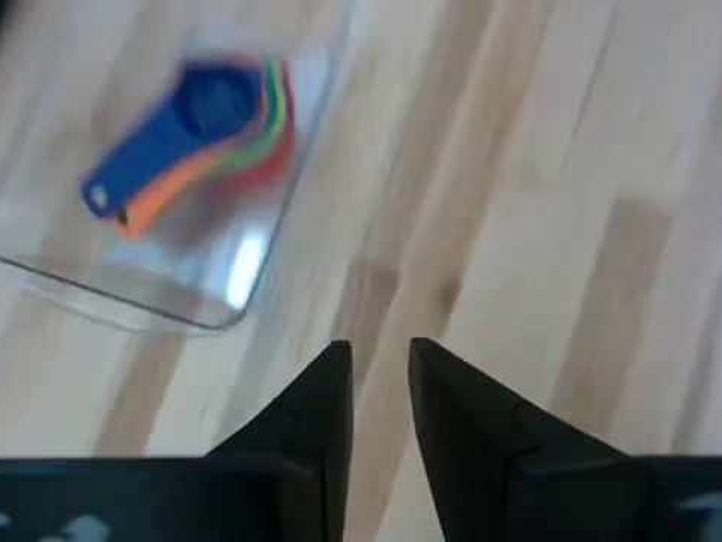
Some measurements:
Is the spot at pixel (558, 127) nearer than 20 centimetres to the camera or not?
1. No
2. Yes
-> 1.
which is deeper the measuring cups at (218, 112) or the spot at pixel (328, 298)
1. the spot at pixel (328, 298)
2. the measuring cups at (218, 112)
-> 1.
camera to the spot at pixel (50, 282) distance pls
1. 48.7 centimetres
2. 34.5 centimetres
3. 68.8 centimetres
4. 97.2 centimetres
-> 2.
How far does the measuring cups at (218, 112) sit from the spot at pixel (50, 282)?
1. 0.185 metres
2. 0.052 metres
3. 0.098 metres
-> 1.
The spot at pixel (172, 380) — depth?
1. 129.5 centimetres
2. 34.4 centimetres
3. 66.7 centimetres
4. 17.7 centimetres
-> 2.
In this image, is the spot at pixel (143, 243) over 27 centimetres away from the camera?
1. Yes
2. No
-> 1.
